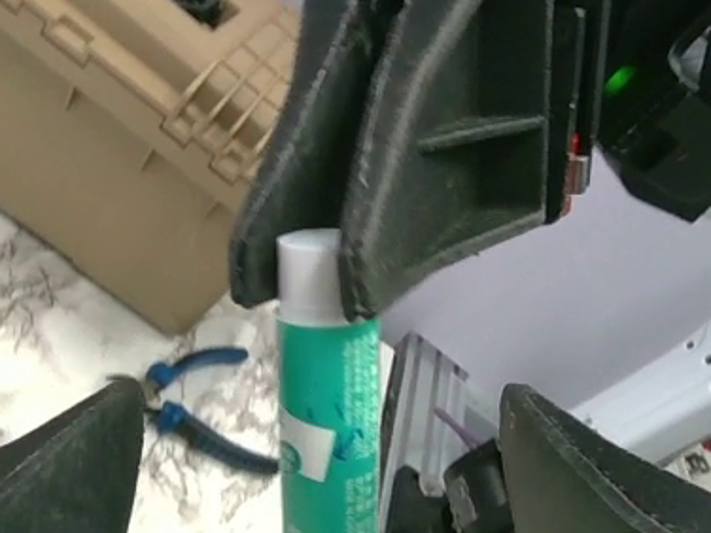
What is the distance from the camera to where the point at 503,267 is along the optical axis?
815mm

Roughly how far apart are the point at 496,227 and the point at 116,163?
411 mm

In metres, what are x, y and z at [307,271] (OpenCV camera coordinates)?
(-0.008, 0.001, 0.125)

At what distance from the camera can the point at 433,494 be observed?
27.37 inches

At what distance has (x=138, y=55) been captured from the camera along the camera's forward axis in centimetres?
48.3

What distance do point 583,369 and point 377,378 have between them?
30.50 inches

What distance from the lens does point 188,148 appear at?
491mm

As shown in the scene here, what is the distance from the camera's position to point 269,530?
551 millimetres

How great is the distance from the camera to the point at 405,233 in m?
0.14

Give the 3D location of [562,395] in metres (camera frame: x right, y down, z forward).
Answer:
(0.248, 0.156, 0.882)

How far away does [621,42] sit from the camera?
0.874 ft

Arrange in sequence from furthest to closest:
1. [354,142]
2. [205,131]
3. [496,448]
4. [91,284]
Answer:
[91,284] > [496,448] > [205,131] > [354,142]

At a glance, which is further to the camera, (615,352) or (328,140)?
(615,352)

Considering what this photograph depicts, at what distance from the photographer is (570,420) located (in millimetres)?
120

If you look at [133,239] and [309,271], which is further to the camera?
[133,239]

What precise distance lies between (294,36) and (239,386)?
295 mm

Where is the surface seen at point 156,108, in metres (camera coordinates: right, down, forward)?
(-0.128, -0.101, 0.481)

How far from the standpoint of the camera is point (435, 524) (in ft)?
1.97

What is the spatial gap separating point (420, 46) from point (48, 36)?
402 mm

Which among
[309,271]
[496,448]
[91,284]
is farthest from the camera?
[91,284]

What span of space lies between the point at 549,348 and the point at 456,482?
1.105 ft

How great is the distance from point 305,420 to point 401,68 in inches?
2.61

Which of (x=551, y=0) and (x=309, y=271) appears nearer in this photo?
(x=309, y=271)
